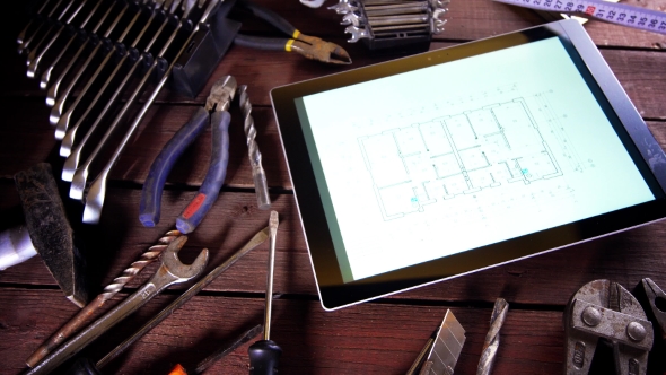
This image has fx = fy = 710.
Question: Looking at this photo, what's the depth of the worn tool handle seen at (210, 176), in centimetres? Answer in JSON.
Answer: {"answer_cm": 66.9}

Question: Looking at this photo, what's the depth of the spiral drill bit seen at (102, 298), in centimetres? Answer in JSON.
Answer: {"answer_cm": 64.0}

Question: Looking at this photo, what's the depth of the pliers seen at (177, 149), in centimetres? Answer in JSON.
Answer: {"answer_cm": 68.2}

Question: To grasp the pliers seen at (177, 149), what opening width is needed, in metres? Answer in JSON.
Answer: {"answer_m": 0.064}

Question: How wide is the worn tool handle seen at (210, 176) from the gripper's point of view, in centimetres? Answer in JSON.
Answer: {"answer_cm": 1.8}

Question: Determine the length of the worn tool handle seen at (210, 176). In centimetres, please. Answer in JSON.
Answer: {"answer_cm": 11.8}

